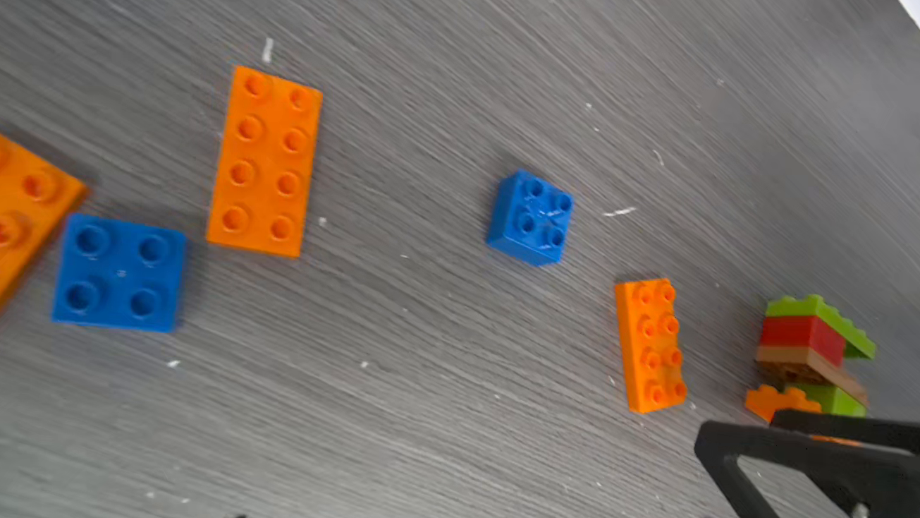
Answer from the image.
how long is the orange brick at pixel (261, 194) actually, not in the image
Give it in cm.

approximately 6.3 centimeters

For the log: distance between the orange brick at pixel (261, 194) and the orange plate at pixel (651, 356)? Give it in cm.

approximately 19.8 centimeters

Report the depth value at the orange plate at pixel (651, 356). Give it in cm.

approximately 24.6 centimeters

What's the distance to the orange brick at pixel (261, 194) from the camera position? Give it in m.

approximately 0.177 meters

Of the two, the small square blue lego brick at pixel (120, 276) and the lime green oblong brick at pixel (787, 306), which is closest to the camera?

the small square blue lego brick

